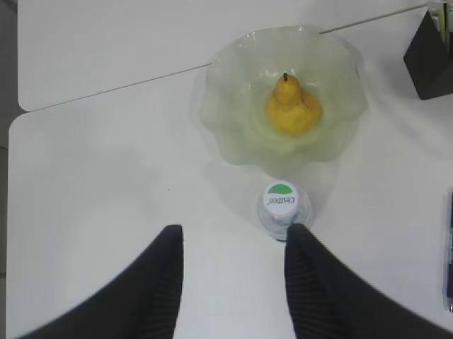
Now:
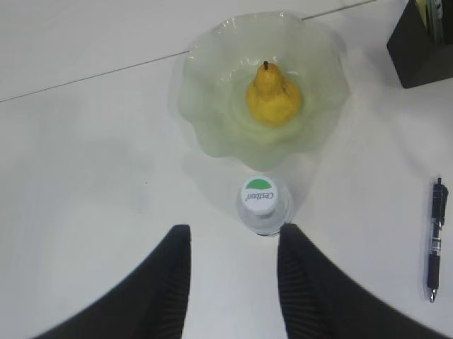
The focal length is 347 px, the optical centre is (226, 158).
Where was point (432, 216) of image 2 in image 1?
[451, 226]
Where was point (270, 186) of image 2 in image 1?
[291, 191]
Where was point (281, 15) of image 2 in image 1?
[300, 29]
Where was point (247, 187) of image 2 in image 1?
[269, 192]
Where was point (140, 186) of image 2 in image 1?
[163, 193]
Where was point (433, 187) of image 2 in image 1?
[451, 198]
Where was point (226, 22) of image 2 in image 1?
[246, 36]
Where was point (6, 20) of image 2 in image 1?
[39, 36]
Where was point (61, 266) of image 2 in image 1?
[86, 269]
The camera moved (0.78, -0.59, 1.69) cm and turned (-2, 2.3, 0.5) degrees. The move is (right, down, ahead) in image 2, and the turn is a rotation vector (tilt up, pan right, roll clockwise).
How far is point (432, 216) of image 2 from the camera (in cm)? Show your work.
Same point in image 1: (451, 226)
Lens distortion: small
With the camera's turn undone = (451, 226) rotated by (2, -2.3, -0.5) degrees = (431, 210)
Shift in y = 210 − 216 = -6 px, too small to triangulate
Depth by eye ≈ 42.5 cm
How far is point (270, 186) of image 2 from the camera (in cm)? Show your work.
Same point in image 1: (291, 191)
Lens distortion: small
With the camera's turn undone = (291, 191) rotated by (2, -2.3, -0.5) degrees = (277, 178)
Shift in y = 178 − 186 = -8 px, too small to triangulate
Depth by eye ≈ 29.1 cm
